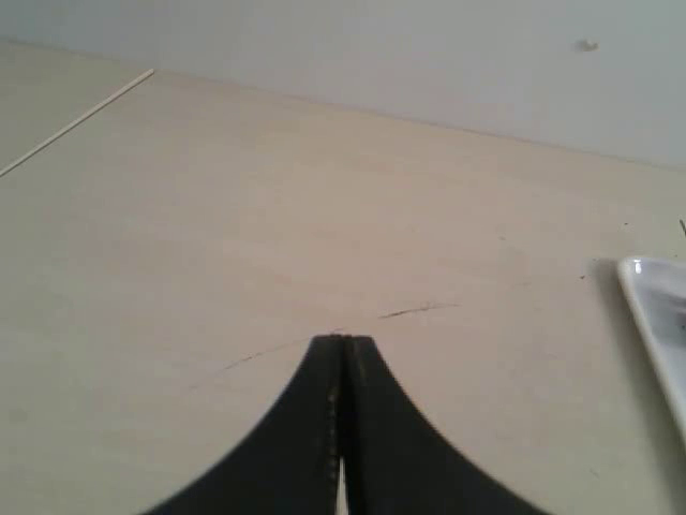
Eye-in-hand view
> what's the real distance the spot at x=263, y=224 to the spot at x=20, y=152
Close to 255 millimeters.
> How far is the spot at x=19, y=73 from where the picture was taken?
Its depth is about 668 millimeters.
> What's the depth to the spot at x=249, y=464?
69 millimeters or so.
> Is distance camera to the spot at x=628, y=173 smaller than 270 millimeters? Write 1 for yes and 0 for no.
0
> What's the 3D distance the spot at x=301, y=320 to the spot at x=90, y=65?
I'd say 540 millimeters.
> What's the depth to the spot at x=20, y=152?
Estimated at 514 millimeters.
